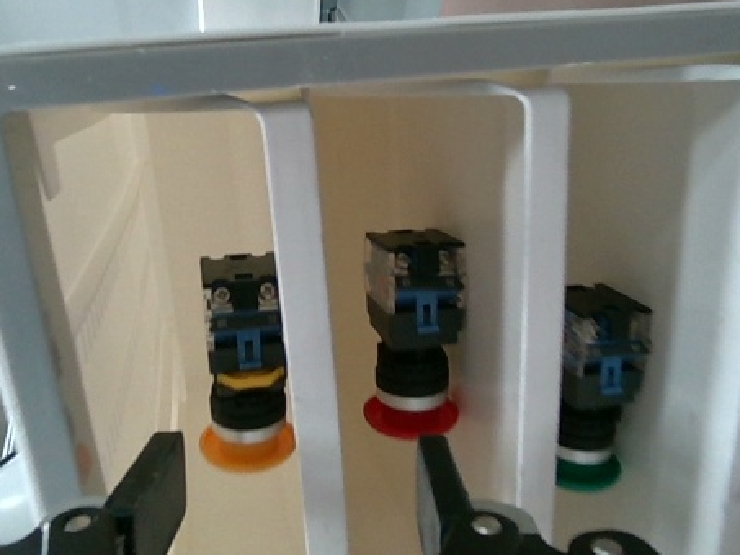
When the drawer at <307, 338> and the orange button at <244, 379> are compared by camera distance, the farther is the orange button.
The point at <487, 61> lies at a distance from the point at <590, 309> of about 13.5 centimetres.
Measured from the camera, the point at <677, 164> is 21.1 centimetres away.
